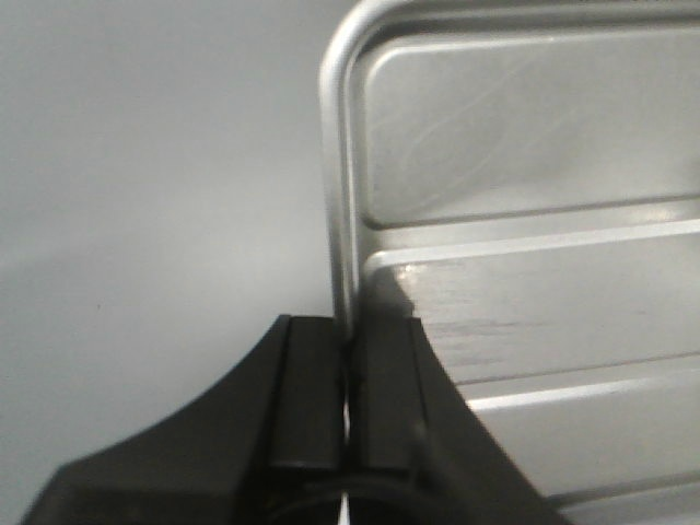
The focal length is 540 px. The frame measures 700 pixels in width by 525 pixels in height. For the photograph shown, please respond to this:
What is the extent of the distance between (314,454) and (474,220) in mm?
68

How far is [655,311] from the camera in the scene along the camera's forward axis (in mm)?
140

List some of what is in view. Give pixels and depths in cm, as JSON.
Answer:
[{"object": "silver tray", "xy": [525, 218], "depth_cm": 12.5}]

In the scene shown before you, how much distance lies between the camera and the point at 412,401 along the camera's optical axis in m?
0.083

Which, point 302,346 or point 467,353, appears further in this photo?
point 467,353

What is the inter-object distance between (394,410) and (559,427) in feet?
0.289

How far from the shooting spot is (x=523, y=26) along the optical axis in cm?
10.9

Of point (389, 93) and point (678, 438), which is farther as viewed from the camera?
point (678, 438)

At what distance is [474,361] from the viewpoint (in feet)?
0.461

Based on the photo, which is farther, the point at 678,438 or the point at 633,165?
the point at 678,438

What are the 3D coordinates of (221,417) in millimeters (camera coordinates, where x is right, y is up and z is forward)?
(-16, -25, 74)

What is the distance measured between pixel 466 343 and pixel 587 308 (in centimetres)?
3.1

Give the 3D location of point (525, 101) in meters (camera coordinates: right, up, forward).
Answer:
(0.040, 0.029, 0.115)

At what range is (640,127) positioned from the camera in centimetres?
11.9

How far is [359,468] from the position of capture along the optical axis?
0.075 m

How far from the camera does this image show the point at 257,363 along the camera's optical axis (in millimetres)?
93

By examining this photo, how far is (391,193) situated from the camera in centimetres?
11.8

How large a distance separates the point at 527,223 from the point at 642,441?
7.8cm
